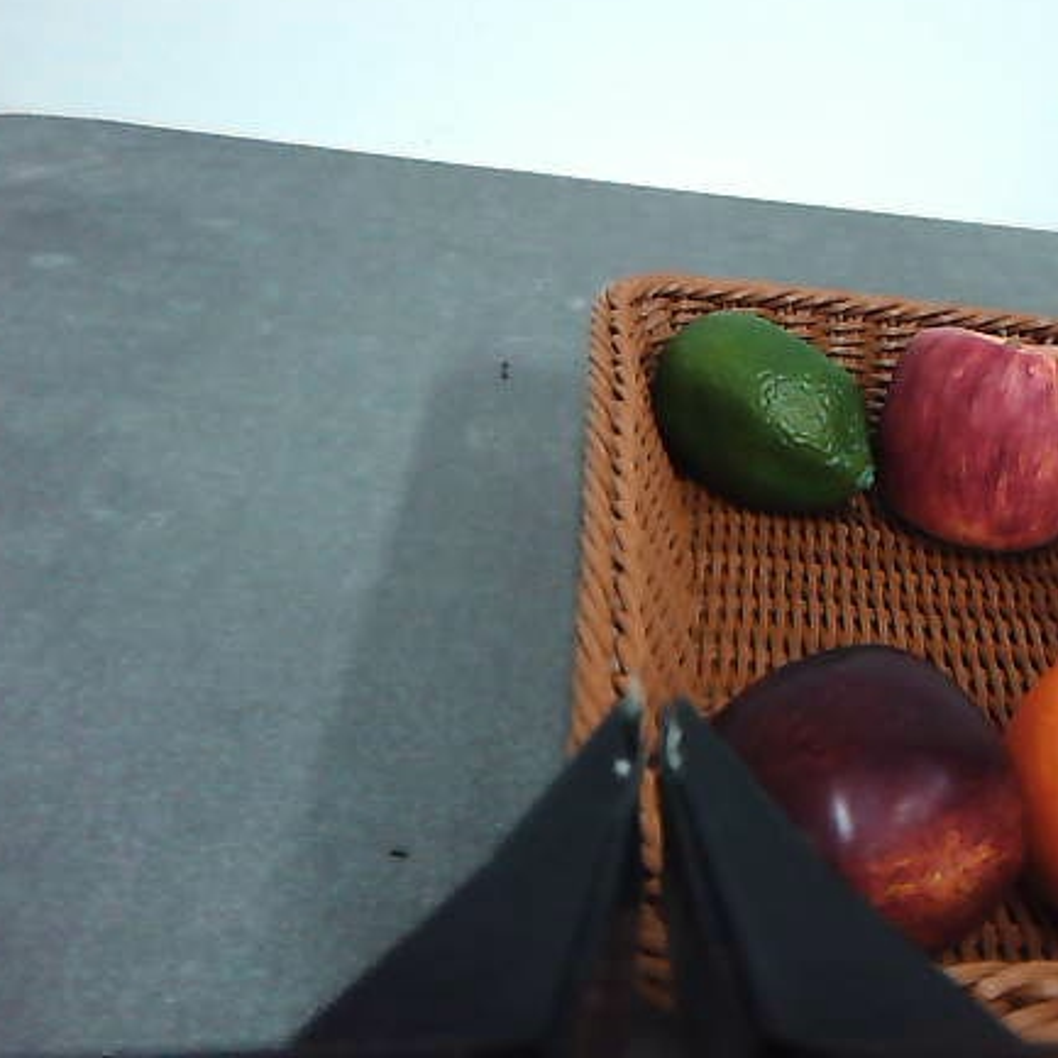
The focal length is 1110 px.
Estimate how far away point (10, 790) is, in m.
0.258
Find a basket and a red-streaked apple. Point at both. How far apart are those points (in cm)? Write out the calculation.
Basket: pixel (709, 592), depth ~ 33.9 cm
Red-streaked apple: pixel (990, 421), depth ~ 33.8 cm
Offset in the image plane ~ 10.0 cm
Depth offset = 33.9 - 33.8 = 0.1 cm
Distance = sqrt(offset in the image plane**2 + depth offset**2) = sqrt(10.0**2 + 0.1**2) = 10.0 cm
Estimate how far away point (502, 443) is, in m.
0.421
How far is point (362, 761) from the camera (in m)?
0.280
